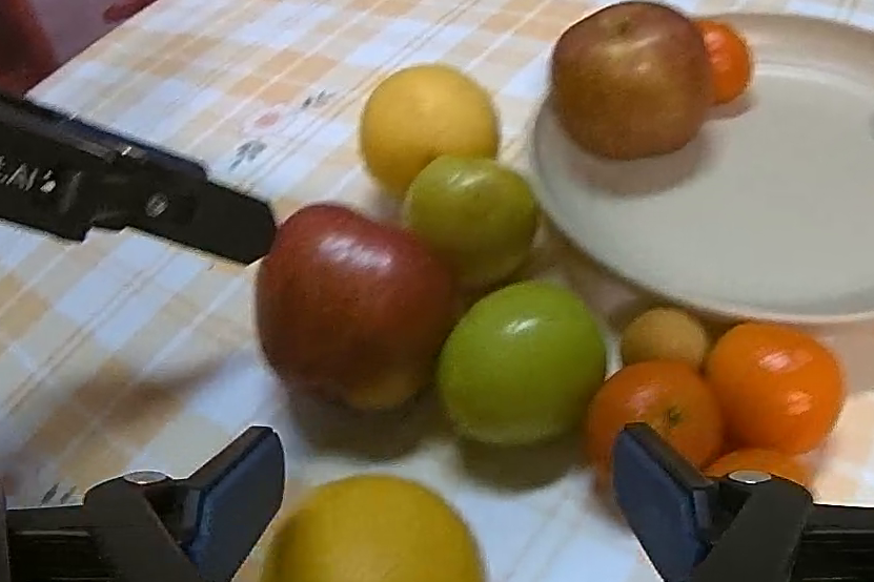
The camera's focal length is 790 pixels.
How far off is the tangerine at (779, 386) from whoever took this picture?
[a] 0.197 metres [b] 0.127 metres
[a]
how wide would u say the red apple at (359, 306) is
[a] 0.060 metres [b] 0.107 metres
[a]
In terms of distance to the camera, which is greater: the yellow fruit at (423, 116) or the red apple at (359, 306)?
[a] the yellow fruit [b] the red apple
[a]
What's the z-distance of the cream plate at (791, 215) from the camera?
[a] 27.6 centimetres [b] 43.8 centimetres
[a]
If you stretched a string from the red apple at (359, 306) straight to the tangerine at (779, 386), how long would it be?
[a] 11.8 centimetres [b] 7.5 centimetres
[a]
